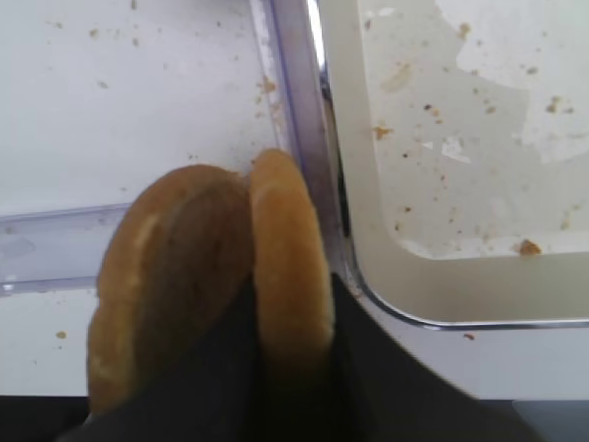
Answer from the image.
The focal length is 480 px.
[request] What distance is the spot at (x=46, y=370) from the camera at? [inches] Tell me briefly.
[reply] The depth of the spot at (x=46, y=370) is 9.4 in.
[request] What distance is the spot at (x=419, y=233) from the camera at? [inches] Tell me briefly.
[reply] The depth of the spot at (x=419, y=233) is 6.6 in.
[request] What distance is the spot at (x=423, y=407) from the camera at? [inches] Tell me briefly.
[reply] The depth of the spot at (x=423, y=407) is 2.5 in.
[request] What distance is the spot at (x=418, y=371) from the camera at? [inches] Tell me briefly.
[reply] The depth of the spot at (x=418, y=371) is 3.0 in.
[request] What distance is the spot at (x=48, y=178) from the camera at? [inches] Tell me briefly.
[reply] The depth of the spot at (x=48, y=178) is 7.3 in.
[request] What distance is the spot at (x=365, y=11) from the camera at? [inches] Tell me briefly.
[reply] The depth of the spot at (x=365, y=11) is 5.4 in.
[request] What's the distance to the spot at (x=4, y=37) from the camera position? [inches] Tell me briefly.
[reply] The camera is separated from the spot at (x=4, y=37) by 6.3 in.
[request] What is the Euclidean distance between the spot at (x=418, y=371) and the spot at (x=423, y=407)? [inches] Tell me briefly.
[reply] Measured point to point, the spot at (x=418, y=371) and the spot at (x=423, y=407) are 0.5 in apart.
